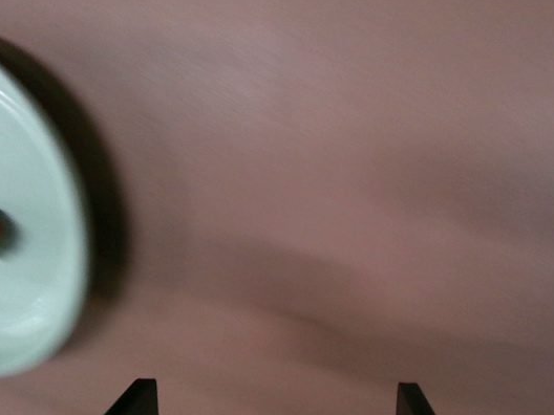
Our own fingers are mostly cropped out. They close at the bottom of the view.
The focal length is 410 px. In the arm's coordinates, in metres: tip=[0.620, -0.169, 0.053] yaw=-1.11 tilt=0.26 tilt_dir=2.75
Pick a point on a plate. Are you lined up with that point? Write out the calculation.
Plate: at (25, 289)
Spot straight below the gripper: (305, 339)
Error right in the picture ≈ -0.167 m
Error up in the picture ≈ 0.023 m
Picture right, in the arm's axes = (cos(yaw), sin(yaw)) = (cos(-1.11), sin(-1.11)) = (0.445, -0.896)
Picture up, in the arm's axes = (-sin(yaw), cos(yaw)) = (0.896, 0.445)
Move = error right × picture right + error up × picture up = -0.167 × (0.445, -0.896) + 0.023 × (0.896, 0.445) = (-0.054, 0.160) m
Target = tip + move = (0.620, -0.169) + (-0.054, 0.160) = (0.566, -0.009) m
Distance to move = √((-0.054)² + 0.160²) = 0.169 m
Lined up (within 0.02 m)? 0.169 ≥ 0.02, so no
